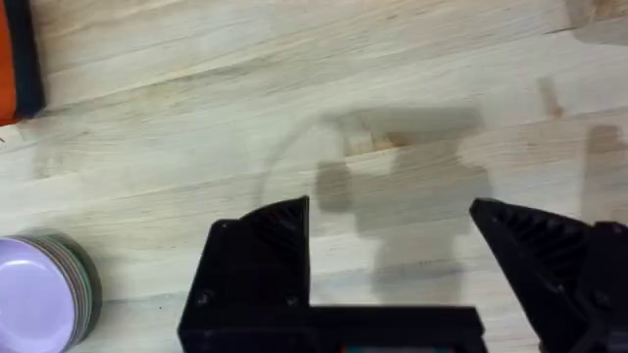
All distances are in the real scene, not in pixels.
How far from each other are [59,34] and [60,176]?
0.19 metres

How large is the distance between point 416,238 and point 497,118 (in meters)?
0.16

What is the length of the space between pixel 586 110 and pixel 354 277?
314 mm

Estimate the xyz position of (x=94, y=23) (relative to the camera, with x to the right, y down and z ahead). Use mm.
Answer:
(-288, -209, 475)

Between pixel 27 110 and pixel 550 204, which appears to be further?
pixel 27 110

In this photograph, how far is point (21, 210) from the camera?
0.52m

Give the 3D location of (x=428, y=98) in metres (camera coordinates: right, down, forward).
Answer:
(0.134, -0.093, 0.408)

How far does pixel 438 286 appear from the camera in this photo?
1.376 feet

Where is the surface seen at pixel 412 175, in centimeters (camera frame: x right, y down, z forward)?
(11.8, -0.6, 41.6)

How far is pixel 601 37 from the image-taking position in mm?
374

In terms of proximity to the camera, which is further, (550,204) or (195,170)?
(195,170)

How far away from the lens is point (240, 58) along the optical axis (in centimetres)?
44.3

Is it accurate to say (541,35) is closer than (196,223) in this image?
Yes

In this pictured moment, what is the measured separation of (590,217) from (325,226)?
29.0 cm

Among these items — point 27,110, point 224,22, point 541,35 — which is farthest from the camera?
point 27,110

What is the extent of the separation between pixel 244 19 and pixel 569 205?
0.43 metres

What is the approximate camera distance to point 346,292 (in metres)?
0.44

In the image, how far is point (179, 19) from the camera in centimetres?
45.4

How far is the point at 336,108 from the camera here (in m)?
0.43

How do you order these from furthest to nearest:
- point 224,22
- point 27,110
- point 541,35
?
point 27,110 → point 224,22 → point 541,35

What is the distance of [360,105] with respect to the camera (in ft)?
1.38

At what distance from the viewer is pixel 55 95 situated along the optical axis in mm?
493

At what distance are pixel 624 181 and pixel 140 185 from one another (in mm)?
569
